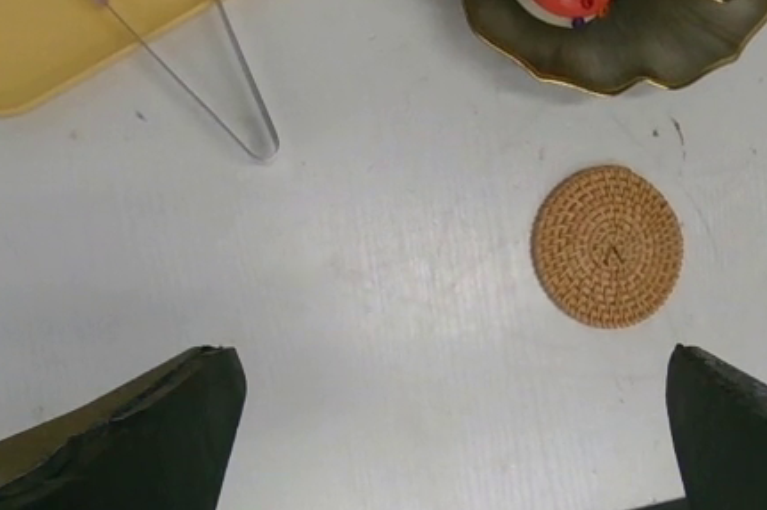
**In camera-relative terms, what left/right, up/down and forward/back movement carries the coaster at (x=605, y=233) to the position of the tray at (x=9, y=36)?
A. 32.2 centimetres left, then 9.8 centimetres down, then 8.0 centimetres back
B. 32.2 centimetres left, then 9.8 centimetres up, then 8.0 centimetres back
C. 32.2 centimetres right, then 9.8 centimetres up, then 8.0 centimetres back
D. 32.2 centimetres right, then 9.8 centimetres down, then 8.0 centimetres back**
B. 32.2 centimetres left, then 9.8 centimetres up, then 8.0 centimetres back

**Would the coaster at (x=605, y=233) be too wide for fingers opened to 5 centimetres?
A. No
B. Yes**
B. Yes

